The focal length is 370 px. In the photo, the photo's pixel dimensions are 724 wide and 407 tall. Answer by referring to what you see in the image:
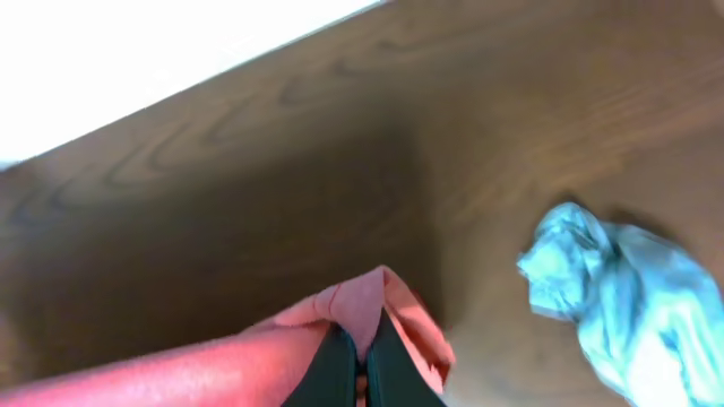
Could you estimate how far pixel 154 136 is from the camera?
0.60 m

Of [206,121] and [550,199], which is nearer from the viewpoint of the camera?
[550,199]

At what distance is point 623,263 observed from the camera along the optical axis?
348 millimetres

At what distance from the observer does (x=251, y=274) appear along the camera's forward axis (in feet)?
1.68

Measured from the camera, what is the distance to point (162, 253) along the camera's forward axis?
55.6cm

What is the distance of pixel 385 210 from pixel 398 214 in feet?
0.06

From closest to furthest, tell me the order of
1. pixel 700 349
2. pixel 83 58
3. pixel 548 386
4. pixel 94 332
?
1. pixel 700 349
2. pixel 548 386
3. pixel 83 58
4. pixel 94 332

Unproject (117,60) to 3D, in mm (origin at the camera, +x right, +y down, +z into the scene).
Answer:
(-341, -200, 513)

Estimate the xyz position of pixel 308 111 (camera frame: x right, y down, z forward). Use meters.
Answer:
(-0.074, -0.133, 0.540)

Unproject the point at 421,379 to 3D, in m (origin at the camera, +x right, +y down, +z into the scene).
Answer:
(0.010, 0.029, 0.060)

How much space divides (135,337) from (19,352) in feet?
0.73

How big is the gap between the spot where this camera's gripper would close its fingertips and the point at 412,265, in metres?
0.38

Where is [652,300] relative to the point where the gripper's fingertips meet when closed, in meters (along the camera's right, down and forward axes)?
(0.254, 0.050, 0.220)

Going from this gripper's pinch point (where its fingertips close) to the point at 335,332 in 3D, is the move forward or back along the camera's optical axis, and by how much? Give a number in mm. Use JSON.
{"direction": "back", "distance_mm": 17}

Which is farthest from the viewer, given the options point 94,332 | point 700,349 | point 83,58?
point 94,332

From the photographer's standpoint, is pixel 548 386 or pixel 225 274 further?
pixel 225 274

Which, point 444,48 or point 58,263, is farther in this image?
point 58,263

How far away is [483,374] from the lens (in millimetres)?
419

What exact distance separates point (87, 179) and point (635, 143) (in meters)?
0.81

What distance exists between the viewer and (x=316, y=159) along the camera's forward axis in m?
0.52

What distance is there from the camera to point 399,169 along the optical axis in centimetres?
48.9

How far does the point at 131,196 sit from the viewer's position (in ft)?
1.94

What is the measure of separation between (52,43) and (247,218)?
32.8 centimetres

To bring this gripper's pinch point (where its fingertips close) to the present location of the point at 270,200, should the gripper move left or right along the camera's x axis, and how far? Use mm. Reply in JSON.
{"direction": "left", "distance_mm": 126}

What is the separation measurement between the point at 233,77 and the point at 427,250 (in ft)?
1.33

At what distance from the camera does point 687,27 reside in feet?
1.43

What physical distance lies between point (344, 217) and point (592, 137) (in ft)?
1.05
